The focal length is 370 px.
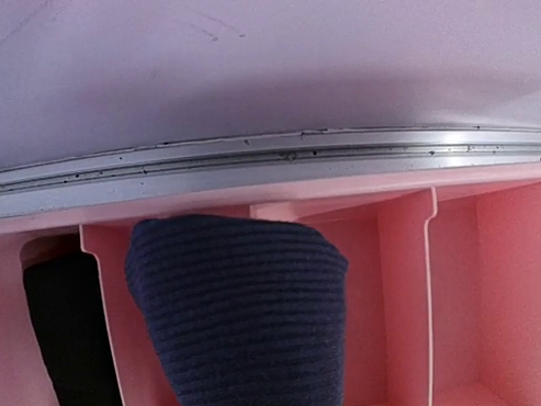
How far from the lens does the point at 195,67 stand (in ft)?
0.442

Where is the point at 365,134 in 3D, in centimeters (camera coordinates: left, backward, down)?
(-6.4, -24.4, -4.6)

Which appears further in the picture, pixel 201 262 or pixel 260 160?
pixel 260 160

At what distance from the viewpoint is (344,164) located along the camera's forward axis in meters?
0.244

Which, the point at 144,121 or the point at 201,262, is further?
the point at 144,121

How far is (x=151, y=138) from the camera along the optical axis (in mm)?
229

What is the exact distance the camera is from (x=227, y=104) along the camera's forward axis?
18.1 centimetres

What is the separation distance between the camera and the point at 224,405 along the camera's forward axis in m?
0.063

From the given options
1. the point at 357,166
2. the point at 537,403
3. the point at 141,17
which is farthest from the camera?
the point at 357,166

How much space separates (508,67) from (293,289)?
0.142 meters

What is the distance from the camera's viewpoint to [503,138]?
24.3cm

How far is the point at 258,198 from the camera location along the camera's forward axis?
0.358 ft

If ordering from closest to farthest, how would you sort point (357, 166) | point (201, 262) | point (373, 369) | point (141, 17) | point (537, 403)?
point (201, 262)
point (141, 17)
point (537, 403)
point (373, 369)
point (357, 166)

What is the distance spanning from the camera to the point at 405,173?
108 millimetres

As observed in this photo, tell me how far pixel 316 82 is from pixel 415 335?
0.379 ft

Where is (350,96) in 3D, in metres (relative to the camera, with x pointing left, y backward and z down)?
(-0.040, -0.179, -0.053)

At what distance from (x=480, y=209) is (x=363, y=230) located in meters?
0.067

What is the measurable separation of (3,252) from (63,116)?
0.249 feet

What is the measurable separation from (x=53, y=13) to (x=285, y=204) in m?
0.090

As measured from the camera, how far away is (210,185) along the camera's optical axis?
0.247m

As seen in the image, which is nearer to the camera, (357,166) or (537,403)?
(537,403)

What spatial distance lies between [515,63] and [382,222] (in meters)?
0.098

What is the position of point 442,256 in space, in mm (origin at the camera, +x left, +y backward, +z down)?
(-92, -185, 28)
